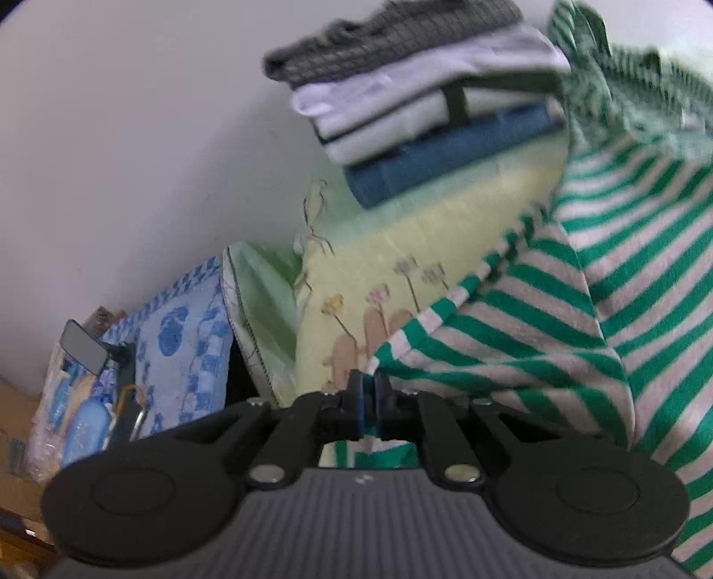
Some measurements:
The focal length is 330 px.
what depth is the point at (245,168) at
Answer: The point at (245,168) is at a depth of 427 mm.
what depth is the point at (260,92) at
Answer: The point at (260,92) is at a depth of 356 mm.
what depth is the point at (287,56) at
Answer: The point at (287,56) is at a depth of 230 mm.
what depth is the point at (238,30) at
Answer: The point at (238,30) is at a depth of 289 mm.
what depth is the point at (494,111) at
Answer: The point at (494,111) is at a depth of 245 mm.
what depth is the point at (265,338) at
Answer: The point at (265,338) is at a depth of 371 mm.
